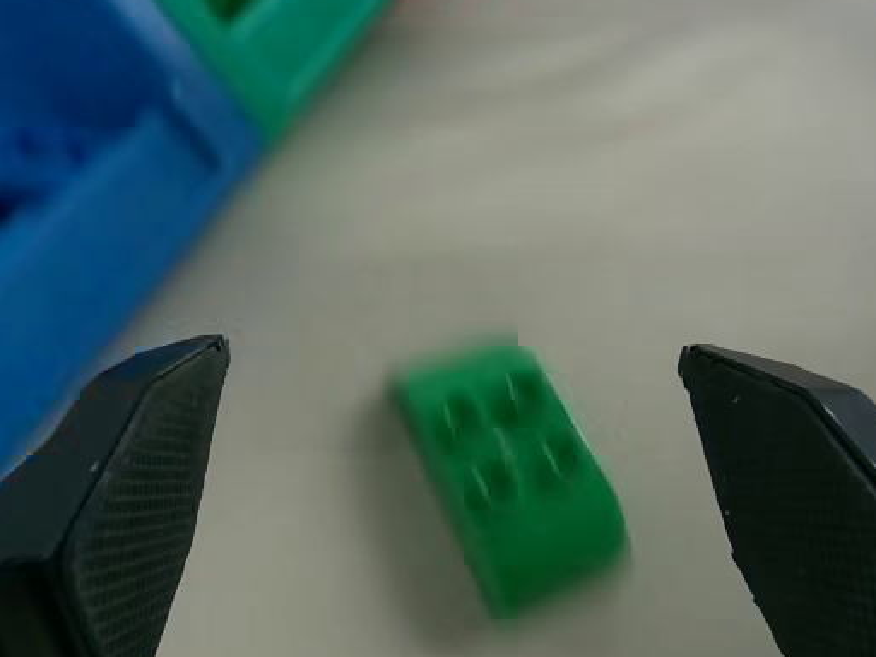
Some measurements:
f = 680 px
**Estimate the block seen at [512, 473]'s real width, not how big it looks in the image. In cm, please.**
3.4 centimeters or so.

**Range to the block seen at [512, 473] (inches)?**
It's 5.6 inches away.

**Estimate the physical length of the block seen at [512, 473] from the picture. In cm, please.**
Approximately 5.7 centimeters.

